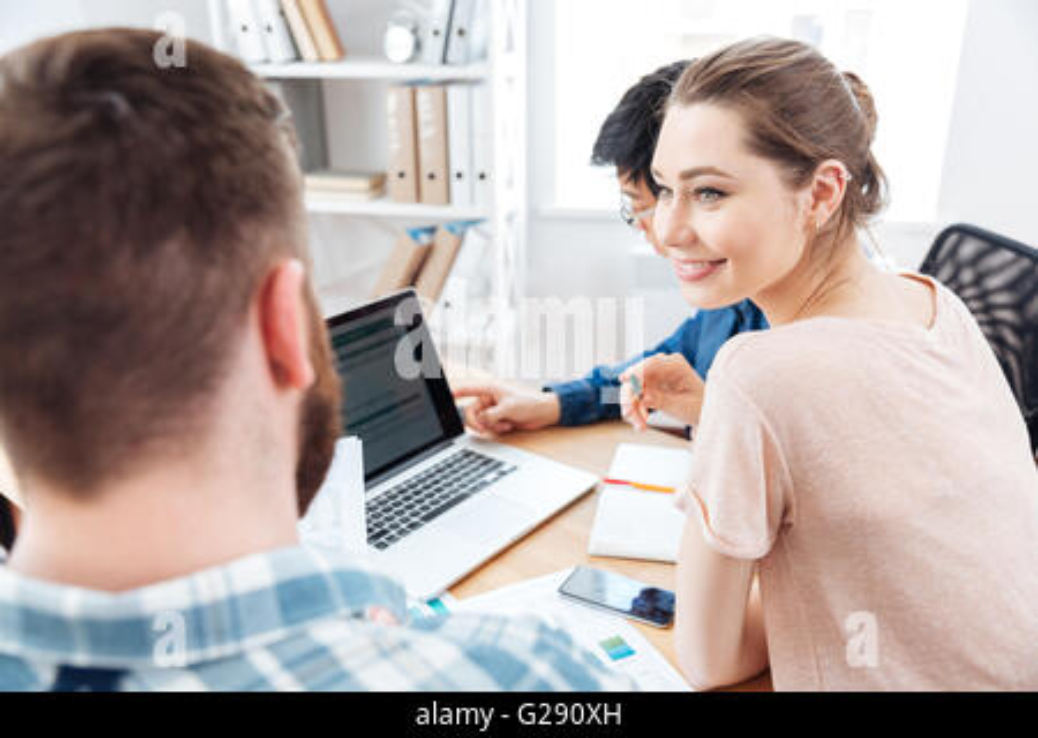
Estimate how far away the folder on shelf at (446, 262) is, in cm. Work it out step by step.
Edges: (458, 221), (425, 300)
Actual span across the line of sight ≈ 23.9 cm
Apparent span = √((458 - 425)² + (300 - 221)²) = 86 px
Focal length ≈ 840 px
Depth = focal length × actual span / apparent span = 840 × 23.9 / 86 = 233.4 cm
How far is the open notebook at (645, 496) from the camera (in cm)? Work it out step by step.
Edges: (643, 444), (630, 559)
Actual span across the line of sight ≈ 16.5 cm
Apparent span = √((643 - 630)² + (559 - 444)²) = 116 px
Depth = focal length × actual span / apparent span = 840 × 16.5 / 116 = 119.5 cm
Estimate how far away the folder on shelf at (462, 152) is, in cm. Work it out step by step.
Edges: (460, 85), (460, 206)
Actual span across the line of sight ≈ 32.5 cm
Apparent span = 206 - 85 = 121 px
Depth = focal length × actual span / apparent span = 840 × 32.5 / 121 = 225.6 cm
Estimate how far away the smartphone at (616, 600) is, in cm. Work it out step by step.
Edges: (565, 577), (674, 613)
Actual span across the line of sight ≈ 14.0 cm
Apparent span = √((674 - 565)² + (613 - 577)²) = 115 px
Depth = focal length × actual span / apparent span = 840 × 14.0 / 115 = 102.3 cm
